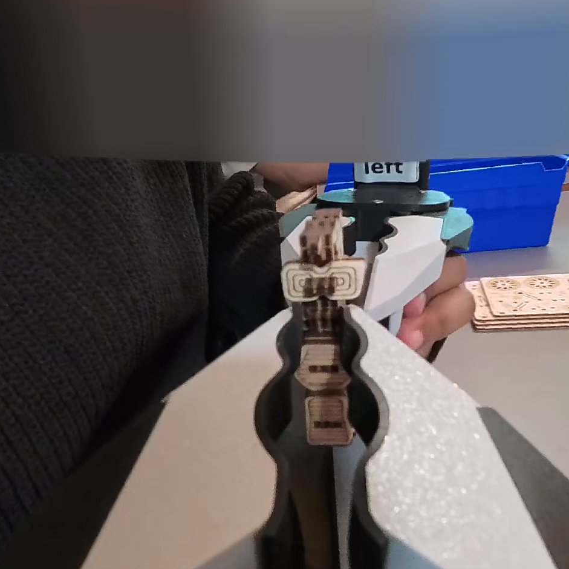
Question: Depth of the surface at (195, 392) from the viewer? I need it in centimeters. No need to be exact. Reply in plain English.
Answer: In this image, the depth of the surface at (195, 392) is roughly 10 cm.

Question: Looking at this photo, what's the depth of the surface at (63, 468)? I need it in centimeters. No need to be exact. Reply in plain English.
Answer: Looking through the camera, the surface at (63, 468) is about 18 cm away.

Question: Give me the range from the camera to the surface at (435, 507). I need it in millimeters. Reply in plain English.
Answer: The camera is separated from the surface at (435, 507) by 68 mm.

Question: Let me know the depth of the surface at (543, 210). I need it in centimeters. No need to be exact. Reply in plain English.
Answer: The surface at (543, 210) appears at a camera distance of 57 cm.

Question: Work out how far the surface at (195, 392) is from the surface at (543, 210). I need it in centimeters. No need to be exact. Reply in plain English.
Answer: The vector from the surface at (195, 392) to the surface at (543, 210) has a length of 59 cm.

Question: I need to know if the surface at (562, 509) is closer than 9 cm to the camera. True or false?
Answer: true

